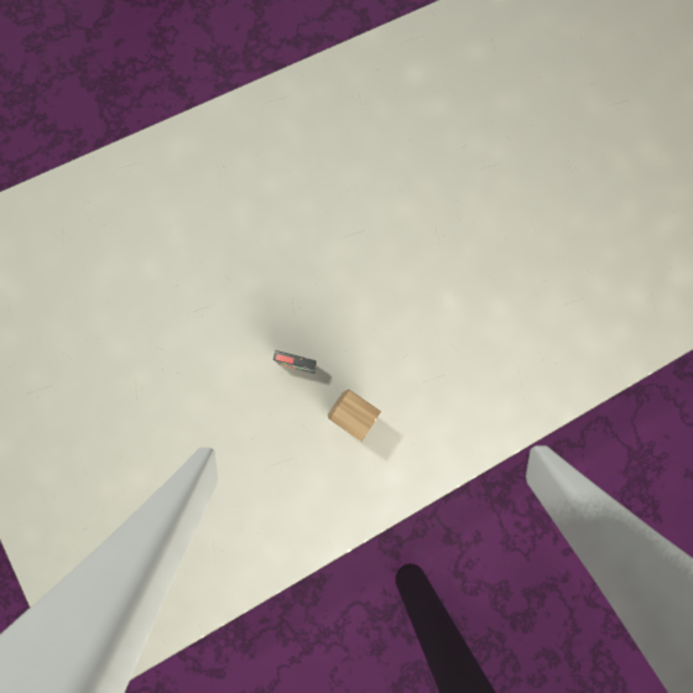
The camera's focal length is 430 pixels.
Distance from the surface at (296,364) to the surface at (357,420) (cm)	9
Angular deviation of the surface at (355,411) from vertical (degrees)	90
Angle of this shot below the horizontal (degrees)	82
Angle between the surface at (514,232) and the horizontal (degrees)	0
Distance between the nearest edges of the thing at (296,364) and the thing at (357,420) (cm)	3
